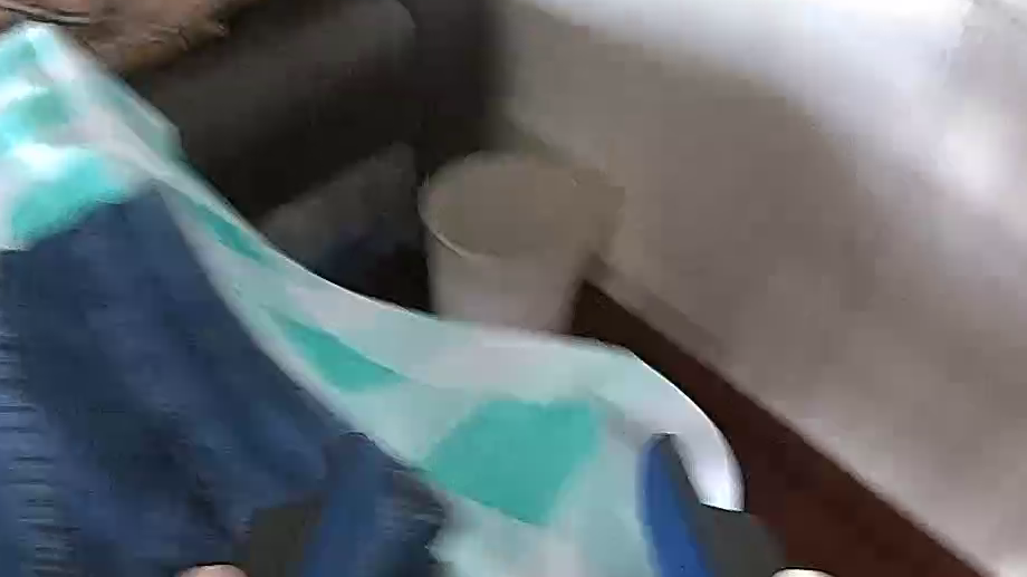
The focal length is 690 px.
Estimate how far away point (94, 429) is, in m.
0.175
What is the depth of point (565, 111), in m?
0.965
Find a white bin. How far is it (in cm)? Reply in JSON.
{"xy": [509, 221], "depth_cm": 101.1}
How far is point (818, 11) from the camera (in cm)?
62.5
